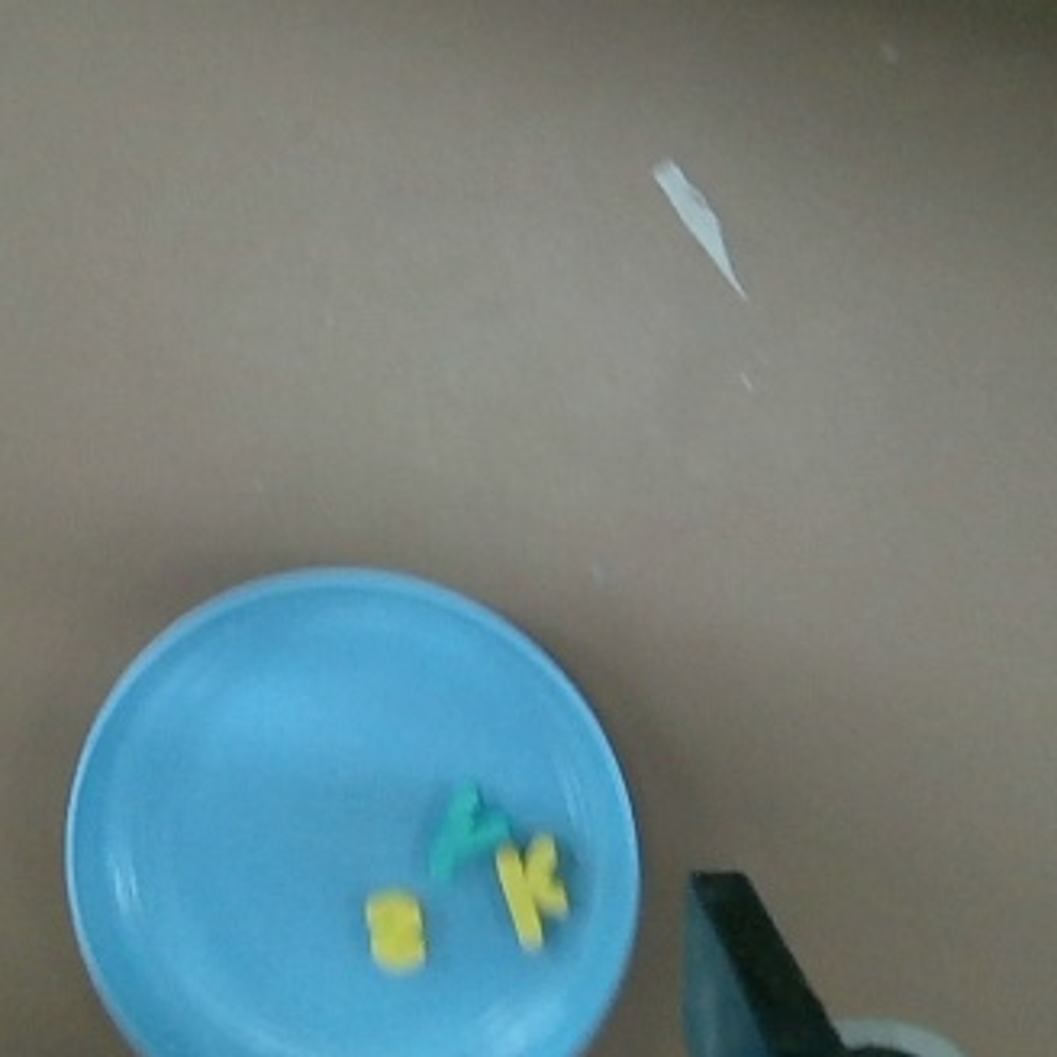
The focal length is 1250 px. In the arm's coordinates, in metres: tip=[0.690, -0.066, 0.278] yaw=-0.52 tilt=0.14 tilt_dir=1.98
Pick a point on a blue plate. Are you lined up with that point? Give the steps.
Blue plate: at (262, 865)
Going straight down, the gripper lands at: (456, 605)
Gap right in the image ≈ -0.072 m
Gap up in the image ≈ -0.095 m
Image right, in the arm's axes = (cos(yaw), sin(yaw)) = (cos(-0.52), sin(-0.52)) = (0.868, -0.497)
Image up, in the arm's axes = (-sin(yaw), cos(yaw)) = (0.497, 0.868)
Move = gap right · image right + gap up · image up = -0.072 · (0.868, -0.497) + (-0.095) · (0.497, 0.868) = (-0.110, -0.047) m
Goal = tip + move = (0.690, -0.066) + (-0.110, -0.047) = (0.580, -0.113) m
Distance to move = √((-0.110)² + (-0.047)²) = 0.120 m
Lined up (within 0.02 m)? 0.120 ≥ 0.02, so no
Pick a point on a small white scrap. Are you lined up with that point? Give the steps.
Small white scrap: at (700, 227)
Going straight down, the gripper lands at: (456, 605)
Gap right in the image ≈ 0.087 m
Gap up in the image ≈ 0.130 m
Image right, in the arm's axes = (cos(yaw), sin(yaw)) = (cos(-0.52), sin(-0.52)) = (0.868, -0.497)
Image up, in the arm's axes = (-sin(yaw), cos(yaw)) = (0.497, 0.868)
Move = gap right · image right + gap up · image up = 0.087 · (0.868, -0.497) + 0.130 · (0.497, 0.868) = (0.140, 0.070) m
Goal = tip + move = (0.690, -0.066) + (0.140, 0.070) = (0.830, 0.004) m
Distance to move = √(0.140² + 0.070²) = 0.157 m
Lined up (within 0.02 m)? 0.157 ≥ 0.02, so no
